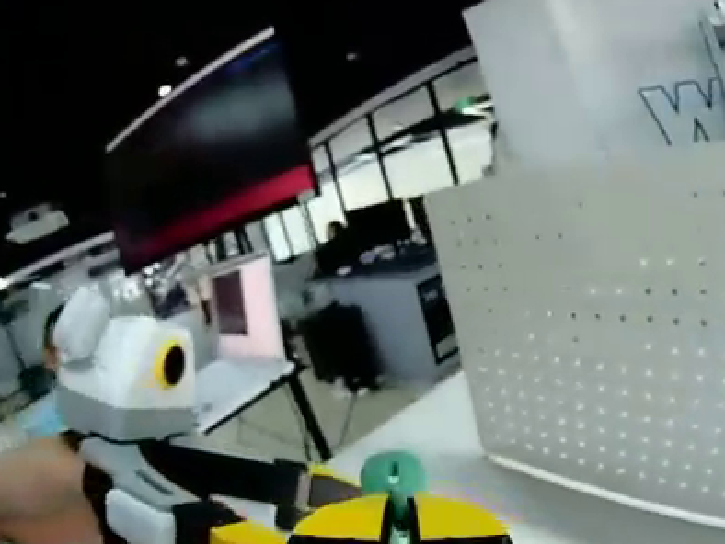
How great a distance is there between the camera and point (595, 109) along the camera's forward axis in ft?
6.884

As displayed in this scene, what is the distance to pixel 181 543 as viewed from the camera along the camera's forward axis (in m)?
0.096

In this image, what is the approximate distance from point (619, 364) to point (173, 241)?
2.718 feet

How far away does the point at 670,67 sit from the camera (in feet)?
5.421

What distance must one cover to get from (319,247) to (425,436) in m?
2.612

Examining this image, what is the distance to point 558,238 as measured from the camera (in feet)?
1.053

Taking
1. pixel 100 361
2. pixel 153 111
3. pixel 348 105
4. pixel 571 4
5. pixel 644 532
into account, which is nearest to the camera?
pixel 100 361

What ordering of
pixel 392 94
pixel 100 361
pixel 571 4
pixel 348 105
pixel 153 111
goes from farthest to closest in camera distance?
1. pixel 348 105
2. pixel 392 94
3. pixel 571 4
4. pixel 153 111
5. pixel 100 361

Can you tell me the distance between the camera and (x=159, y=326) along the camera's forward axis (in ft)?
0.594

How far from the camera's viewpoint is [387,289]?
2489mm

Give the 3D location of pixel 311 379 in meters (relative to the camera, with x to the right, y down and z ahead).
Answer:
(-0.430, 0.887, 3.144)

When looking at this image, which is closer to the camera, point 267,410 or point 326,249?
point 267,410

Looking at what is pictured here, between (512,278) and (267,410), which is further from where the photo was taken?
(267,410)

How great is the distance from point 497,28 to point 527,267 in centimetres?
279.0

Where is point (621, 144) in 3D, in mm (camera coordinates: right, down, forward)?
(1727, -935, 2144)

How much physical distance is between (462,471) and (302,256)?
5.108 meters

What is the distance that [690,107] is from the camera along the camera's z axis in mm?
1647

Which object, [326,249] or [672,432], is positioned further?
[326,249]

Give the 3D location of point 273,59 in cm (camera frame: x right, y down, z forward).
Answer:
(-16.6, -38.4, 61.5)

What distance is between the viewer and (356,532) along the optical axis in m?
0.076

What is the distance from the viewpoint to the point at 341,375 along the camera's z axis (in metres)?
2.723

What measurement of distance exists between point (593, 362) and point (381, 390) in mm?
2411

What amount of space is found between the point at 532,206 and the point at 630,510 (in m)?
0.351
